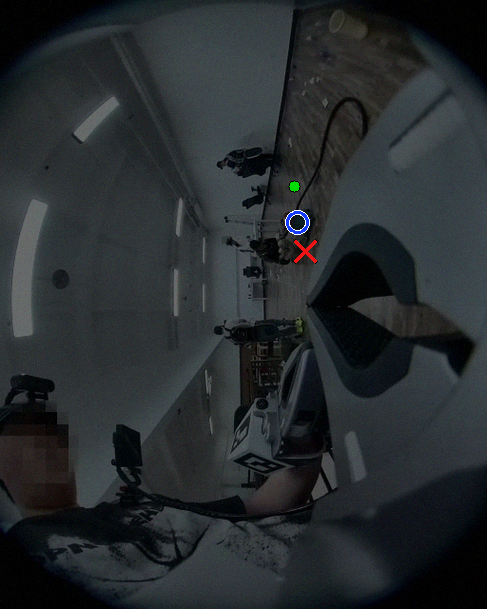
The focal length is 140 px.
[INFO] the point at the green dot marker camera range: 2.2 m.
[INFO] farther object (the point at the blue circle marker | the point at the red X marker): The point at the red X marker.
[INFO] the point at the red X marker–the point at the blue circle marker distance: 0.5 m.
